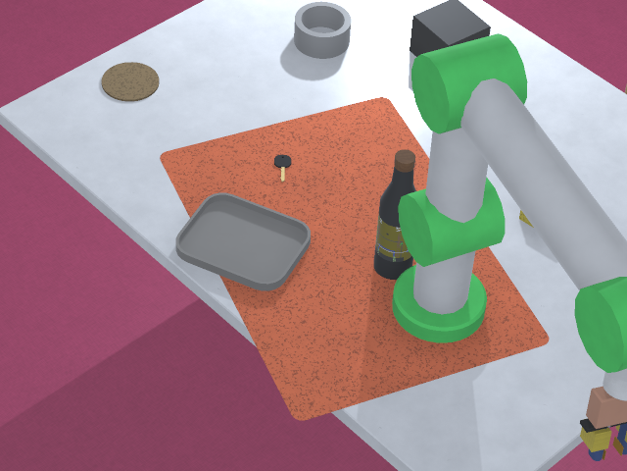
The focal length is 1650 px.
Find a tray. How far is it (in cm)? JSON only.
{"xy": [243, 241], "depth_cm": 257.0}
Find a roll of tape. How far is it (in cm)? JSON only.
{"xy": [318, 40], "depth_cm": 285.9}
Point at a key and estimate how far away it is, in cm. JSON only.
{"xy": [282, 164], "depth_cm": 269.4}
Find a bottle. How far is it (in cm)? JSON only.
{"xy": [389, 227], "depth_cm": 245.5}
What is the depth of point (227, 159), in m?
2.701
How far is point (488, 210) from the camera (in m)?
2.318
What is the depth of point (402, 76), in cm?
286.5
